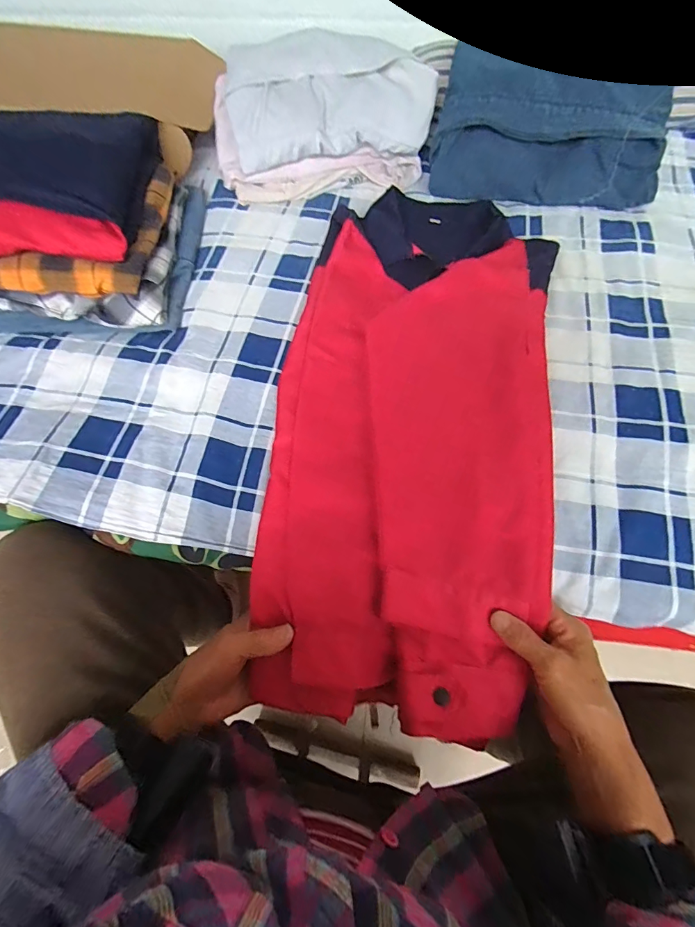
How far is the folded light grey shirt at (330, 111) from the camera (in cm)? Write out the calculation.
Opposite edges: (226, 109), (437, 82)
Actual size ≈ 31.0 cm
Size in the image = √((437 - 226)² + (109 - 82)²) = 213 px
Focal length ≈ 410 px
Depth = focal length × actual size / size in the image = 410 × 31.0 / 213 = 59.7 cm
